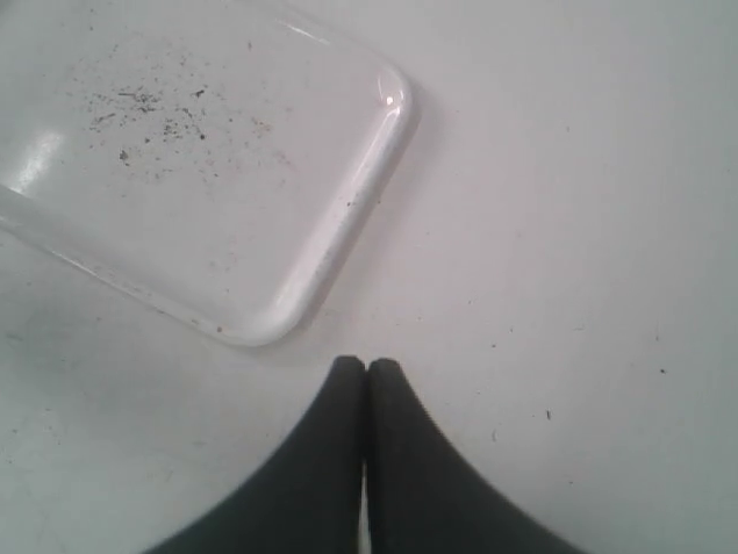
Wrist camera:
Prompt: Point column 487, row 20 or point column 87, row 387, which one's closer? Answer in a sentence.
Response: Of point column 87, row 387 and point column 487, row 20, the camera is closer to point column 87, row 387.

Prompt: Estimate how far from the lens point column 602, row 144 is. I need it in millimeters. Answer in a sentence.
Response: Looking through the camera, point column 602, row 144 is about 370 mm away.

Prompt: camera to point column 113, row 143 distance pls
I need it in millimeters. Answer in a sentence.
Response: Point column 113, row 143 lies at roughly 325 mm from the camera.

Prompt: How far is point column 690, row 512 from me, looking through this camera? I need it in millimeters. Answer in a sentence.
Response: Along the camera's viewing axis, point column 690, row 512 is 330 mm out.

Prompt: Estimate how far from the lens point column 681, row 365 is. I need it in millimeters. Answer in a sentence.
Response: The camera sees point column 681, row 365 at a depth of 347 mm.

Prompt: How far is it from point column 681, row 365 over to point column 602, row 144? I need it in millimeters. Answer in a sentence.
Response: Measured point to point, point column 681, row 365 and point column 602, row 144 are 144 mm apart.

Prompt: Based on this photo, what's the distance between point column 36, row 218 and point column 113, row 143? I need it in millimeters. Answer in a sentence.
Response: Between point column 36, row 218 and point column 113, row 143, the distance is 58 mm.

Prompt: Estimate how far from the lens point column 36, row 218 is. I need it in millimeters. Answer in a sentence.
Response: Point column 36, row 218 sits 311 mm from the camera.

